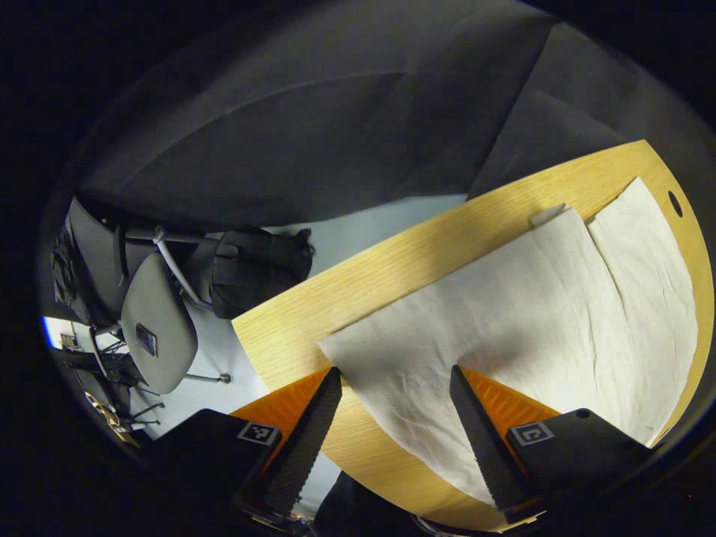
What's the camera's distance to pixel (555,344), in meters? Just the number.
0.124

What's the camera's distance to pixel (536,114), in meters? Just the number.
0.283

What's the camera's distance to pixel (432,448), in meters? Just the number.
0.129

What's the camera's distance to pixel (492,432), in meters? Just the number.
0.061

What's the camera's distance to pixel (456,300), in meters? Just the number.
0.146

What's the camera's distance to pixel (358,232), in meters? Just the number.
0.794

